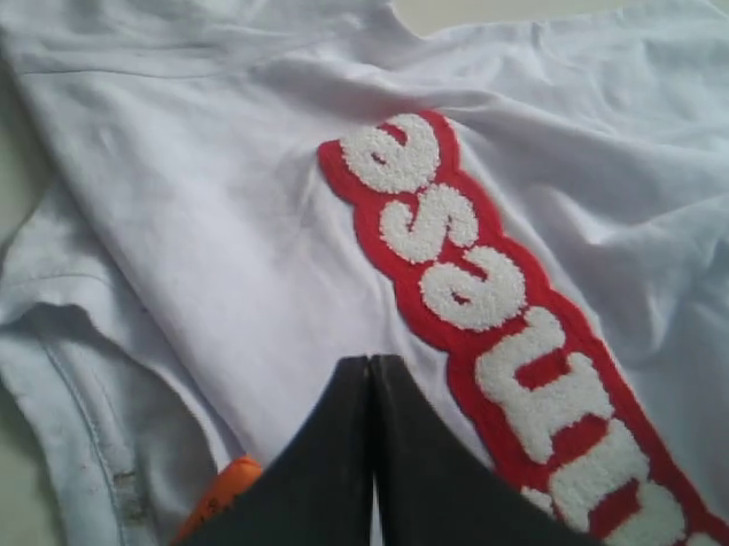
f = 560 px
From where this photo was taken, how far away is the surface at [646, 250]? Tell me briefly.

About 0.247 m from the camera.

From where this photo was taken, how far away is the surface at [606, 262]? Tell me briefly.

About 0.250 m from the camera.

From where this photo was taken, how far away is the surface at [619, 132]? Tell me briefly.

About 0.294 m from the camera.

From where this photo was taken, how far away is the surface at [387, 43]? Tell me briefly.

About 0.304 m from the camera.

